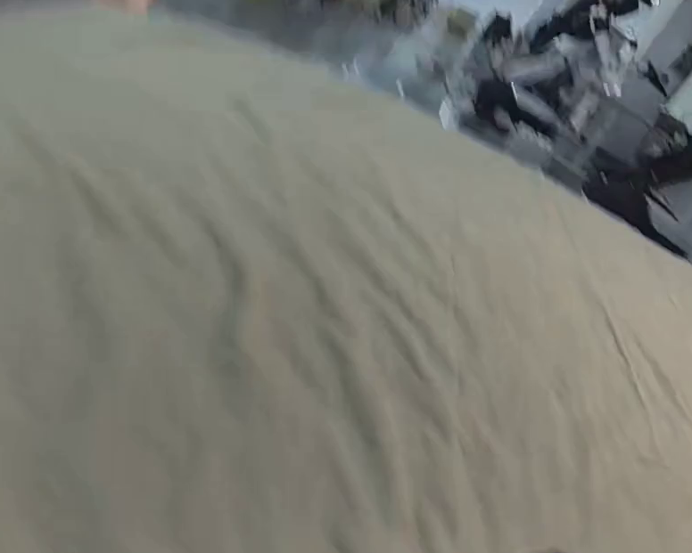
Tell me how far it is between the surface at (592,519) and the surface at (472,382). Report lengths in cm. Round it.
Around 13 cm.

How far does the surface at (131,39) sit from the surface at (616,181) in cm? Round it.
Around 252 cm.

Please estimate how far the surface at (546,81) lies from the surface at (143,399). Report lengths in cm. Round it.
Around 417 cm.

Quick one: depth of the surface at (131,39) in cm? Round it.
Around 72 cm.

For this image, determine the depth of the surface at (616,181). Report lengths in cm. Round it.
Around 249 cm.

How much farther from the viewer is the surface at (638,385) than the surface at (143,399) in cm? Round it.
Around 19 cm.

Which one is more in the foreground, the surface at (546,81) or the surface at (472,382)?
The surface at (472,382).

